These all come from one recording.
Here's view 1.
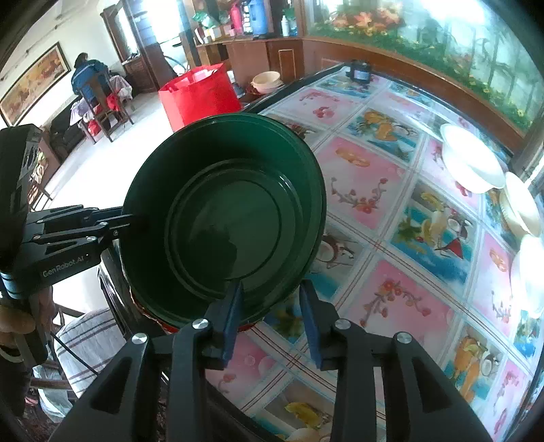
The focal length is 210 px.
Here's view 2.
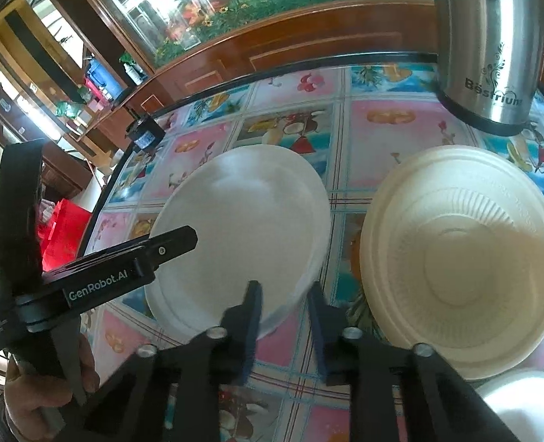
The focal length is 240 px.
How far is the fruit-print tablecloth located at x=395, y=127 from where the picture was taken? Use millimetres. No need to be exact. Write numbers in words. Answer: Two hundred four millimetres
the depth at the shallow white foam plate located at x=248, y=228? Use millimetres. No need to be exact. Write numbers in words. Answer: One hundred ninety-four millimetres
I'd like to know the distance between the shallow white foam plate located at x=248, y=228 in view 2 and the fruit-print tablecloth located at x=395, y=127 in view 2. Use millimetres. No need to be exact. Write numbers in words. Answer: One hundred seventy-five millimetres
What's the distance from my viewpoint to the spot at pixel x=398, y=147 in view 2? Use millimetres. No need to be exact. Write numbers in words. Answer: One hundred ninety-two millimetres
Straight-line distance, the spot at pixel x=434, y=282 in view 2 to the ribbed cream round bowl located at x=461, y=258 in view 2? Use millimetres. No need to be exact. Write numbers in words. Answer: Twenty-nine millimetres
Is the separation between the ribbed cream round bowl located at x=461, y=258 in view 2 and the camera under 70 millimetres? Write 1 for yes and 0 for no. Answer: 0
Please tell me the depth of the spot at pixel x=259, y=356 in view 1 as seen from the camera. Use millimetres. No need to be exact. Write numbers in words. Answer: One hundred sixty-eight millimetres
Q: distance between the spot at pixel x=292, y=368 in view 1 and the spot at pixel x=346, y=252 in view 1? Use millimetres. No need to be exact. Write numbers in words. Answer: One hundred twenty-nine millimetres
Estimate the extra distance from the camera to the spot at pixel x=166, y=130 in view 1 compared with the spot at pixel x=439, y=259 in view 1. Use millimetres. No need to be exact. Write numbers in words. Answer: One thousand six hundred sixteen millimetres
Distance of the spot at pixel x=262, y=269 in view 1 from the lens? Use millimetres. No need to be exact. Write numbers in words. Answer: One hundred sixty-eight millimetres
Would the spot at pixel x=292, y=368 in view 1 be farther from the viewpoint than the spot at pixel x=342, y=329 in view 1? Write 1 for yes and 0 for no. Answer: 1
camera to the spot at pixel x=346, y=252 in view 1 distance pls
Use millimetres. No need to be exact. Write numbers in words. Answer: Two hundred ten millimetres
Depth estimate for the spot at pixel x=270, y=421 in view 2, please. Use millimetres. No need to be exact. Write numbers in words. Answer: One hundred twenty-eight millimetres
